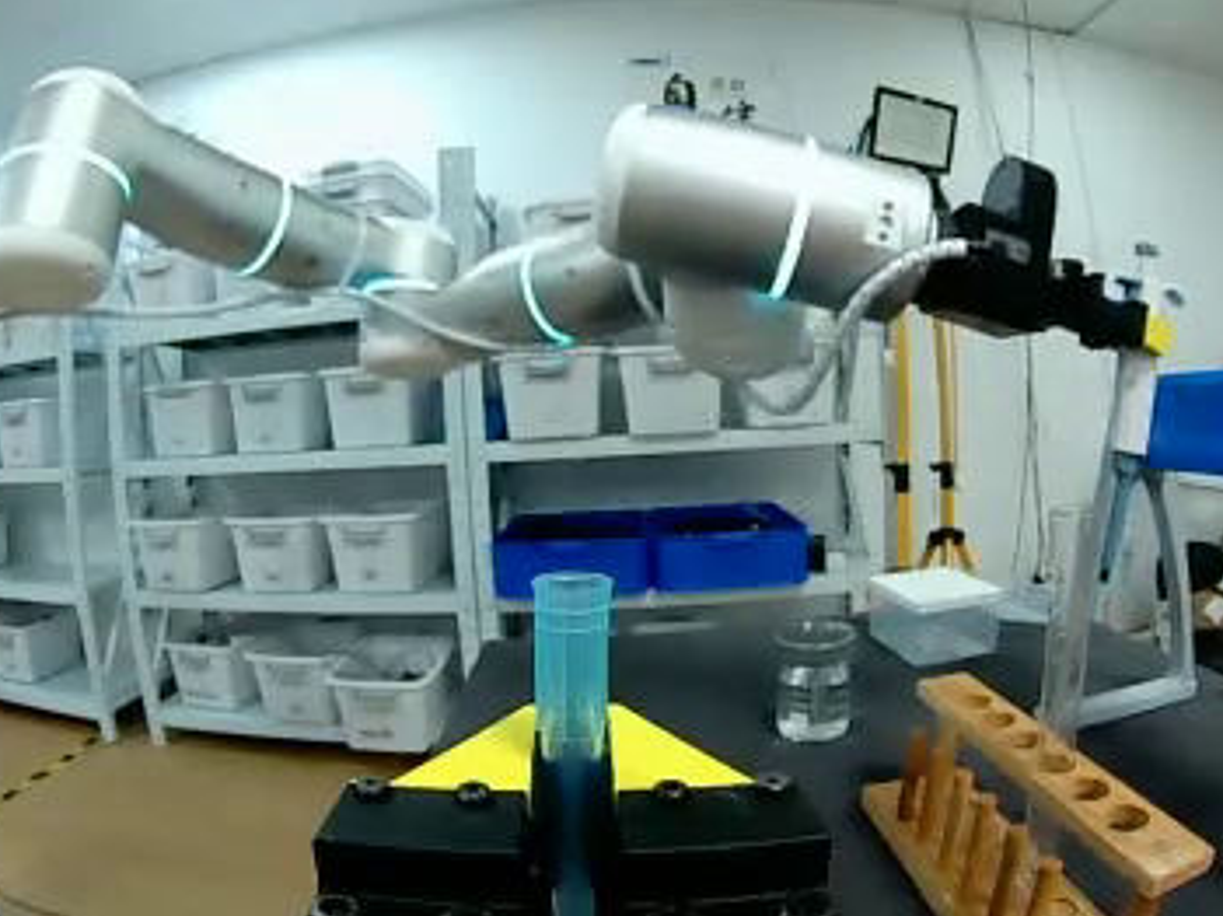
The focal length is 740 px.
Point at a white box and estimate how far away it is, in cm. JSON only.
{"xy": [389, 547], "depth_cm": 201.2}
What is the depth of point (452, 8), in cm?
247.3
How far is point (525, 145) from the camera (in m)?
2.481
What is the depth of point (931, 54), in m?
2.393
